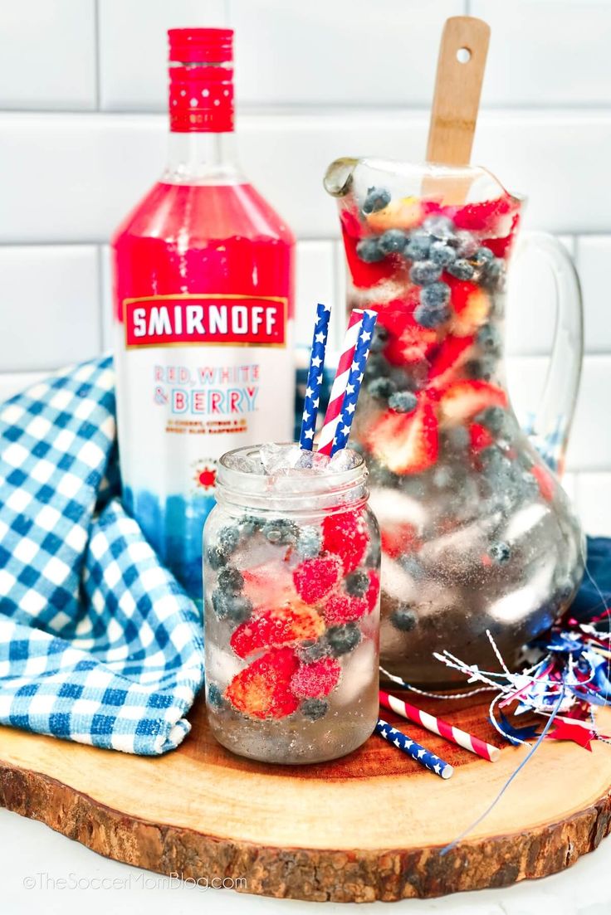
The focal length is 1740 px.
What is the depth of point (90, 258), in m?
1.12
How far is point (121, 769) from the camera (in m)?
0.83
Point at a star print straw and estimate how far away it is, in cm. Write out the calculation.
Position in the image: (354, 382)
Edges: (334, 453), (372, 312)
Apparent size = √((372 − 334)² + (453 − 312)²) = 146 px
Real size ≈ 6.9 cm
Distance from the camera = focal length × real size / apparent size = 1740 × 6.9 / 146 = 82.2 cm
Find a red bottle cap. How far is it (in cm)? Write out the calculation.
Position in the image: (201, 80)
Edges: (201, 28), (202, 132)
Apparent size = √((202 − 201)² + (132 − 28)²) = 104 px
Real size ≈ 5.6 cm
Distance from the camera = focal length × real size / apparent size = 1740 × 5.6 / 104 = 93.7 cm
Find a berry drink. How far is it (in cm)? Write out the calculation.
Position in the image: (200, 313)
Edges: (186, 587), (213, 29)
Apparent size = √((213 − 186)² + (587 − 29)²) = 559 px
Real size ≈ 30.7 cm
Distance from the camera = focal length × real size / apparent size = 1740 × 30.7 / 559 = 95.6 cm
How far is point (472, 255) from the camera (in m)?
0.87
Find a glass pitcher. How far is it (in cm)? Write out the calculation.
Position in the image: (457, 418)
Edges: (427, 166), (486, 667)
Apparent size = √((486 − 427)² + (667 − 166)²) = 504 px
Real size ≈ 25.6 cm
Distance from the camera = focal length × real size / apparent size = 1740 × 25.6 / 504 = 88.4 cm
